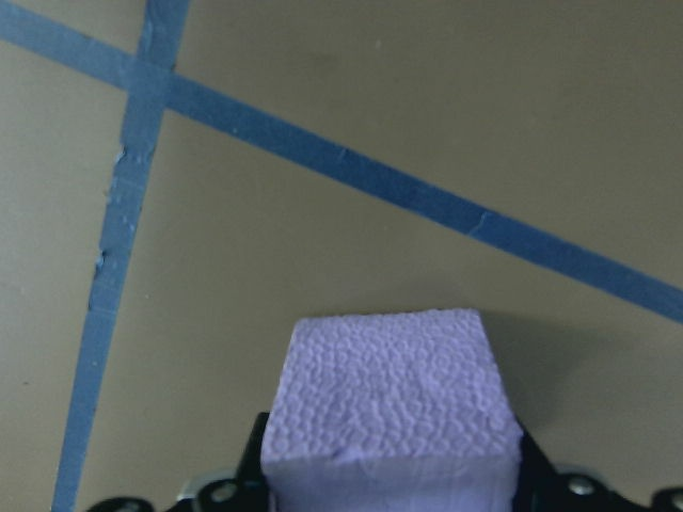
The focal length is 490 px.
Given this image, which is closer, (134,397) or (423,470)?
(423,470)

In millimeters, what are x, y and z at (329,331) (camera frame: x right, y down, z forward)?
(-6, 25, 156)

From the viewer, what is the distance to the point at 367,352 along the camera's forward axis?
146 mm

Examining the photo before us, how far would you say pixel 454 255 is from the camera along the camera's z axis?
0.15m

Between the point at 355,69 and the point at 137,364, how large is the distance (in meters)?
0.13

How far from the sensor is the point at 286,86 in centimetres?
12.8

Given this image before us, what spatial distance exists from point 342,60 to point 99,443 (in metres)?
0.18

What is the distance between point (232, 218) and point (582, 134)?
0.326 ft

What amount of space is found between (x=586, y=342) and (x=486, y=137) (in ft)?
0.25

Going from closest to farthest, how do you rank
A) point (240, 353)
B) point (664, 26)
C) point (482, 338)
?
point (664, 26), point (482, 338), point (240, 353)

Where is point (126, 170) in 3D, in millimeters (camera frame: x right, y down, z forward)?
(-64, -24, 143)

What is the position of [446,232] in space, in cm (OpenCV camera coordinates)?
(2.9, -0.6, 14.4)

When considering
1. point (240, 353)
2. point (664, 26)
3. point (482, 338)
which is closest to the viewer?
point (664, 26)

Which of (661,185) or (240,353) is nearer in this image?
(661,185)

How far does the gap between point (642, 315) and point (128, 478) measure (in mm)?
209

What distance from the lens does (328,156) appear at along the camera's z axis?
0.447ft

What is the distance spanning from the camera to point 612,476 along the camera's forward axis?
18.6cm

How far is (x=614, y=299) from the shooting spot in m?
0.15

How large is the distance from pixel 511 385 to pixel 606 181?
7.5 cm

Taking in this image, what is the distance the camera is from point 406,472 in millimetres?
116

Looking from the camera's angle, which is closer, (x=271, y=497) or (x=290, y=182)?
(x=271, y=497)

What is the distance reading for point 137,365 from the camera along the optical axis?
179 millimetres

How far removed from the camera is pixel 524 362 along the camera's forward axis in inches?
6.46
